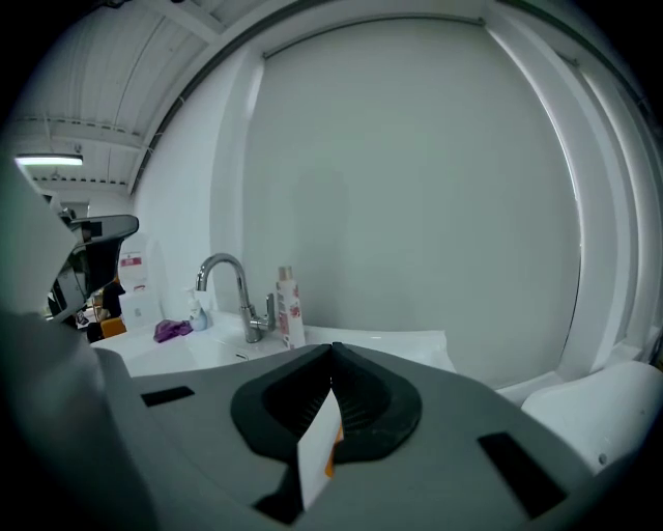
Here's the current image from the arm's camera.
Input: Do you see a faucet anywhere? Answer yes or no.
Output: yes
Input: Quick one: depth of the surface at (418, 345) (centimetres)?
Output: I'd say 30.8 centimeters.
Input: Estimate the true distance between the surface at (373, 315) and the surface at (405, 150). Measure in centimetres.
Output: ~55.7 centimeters
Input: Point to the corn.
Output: I don't see any corn in this image.
